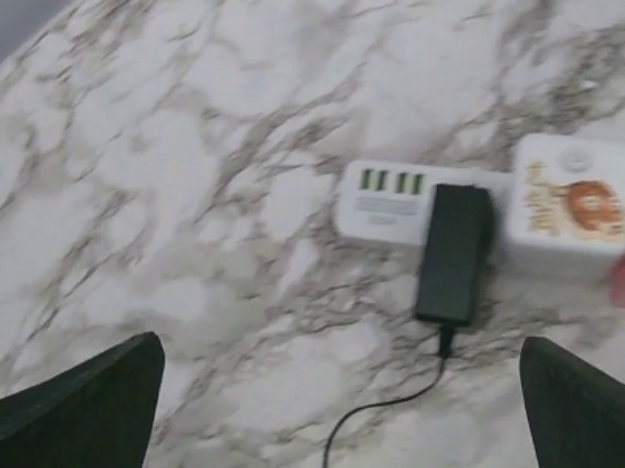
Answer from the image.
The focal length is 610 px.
**Please report the distance between the lens and the black plug adapter. Answer in m.**
~0.303 m

**Judging by the image, how wide do you think the black plug adapter is? Answer in m.**
~0.031 m

**From end to end, how long is the black plug adapter? Answer in m.**
~0.072 m

